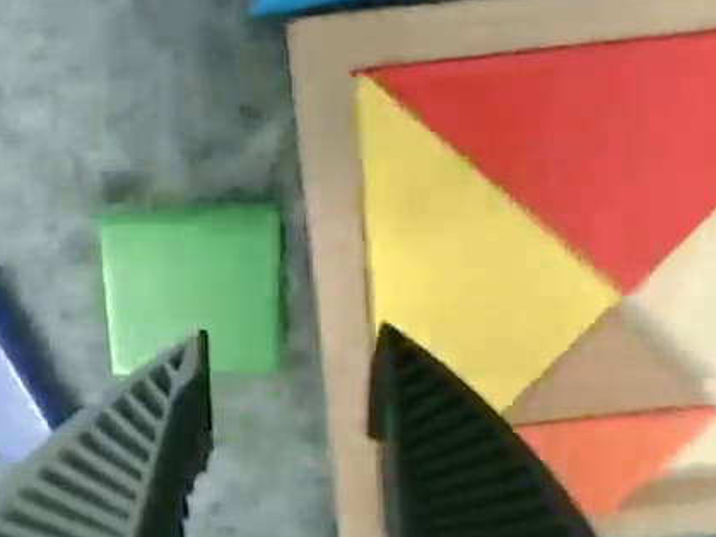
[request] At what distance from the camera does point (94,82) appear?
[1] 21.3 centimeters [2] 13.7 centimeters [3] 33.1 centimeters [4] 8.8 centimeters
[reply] [2] 13.7 centimeters
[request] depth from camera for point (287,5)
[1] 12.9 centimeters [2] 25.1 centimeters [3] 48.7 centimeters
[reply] [1] 12.9 centimeters
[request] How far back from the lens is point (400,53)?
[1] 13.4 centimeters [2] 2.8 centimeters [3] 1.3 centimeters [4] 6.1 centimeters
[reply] [1] 13.4 centimeters
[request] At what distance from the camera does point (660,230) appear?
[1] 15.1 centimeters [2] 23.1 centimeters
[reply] [1] 15.1 centimeters
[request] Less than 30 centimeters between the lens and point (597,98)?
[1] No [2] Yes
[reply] [2] Yes
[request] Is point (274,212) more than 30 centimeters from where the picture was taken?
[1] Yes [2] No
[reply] [2] No
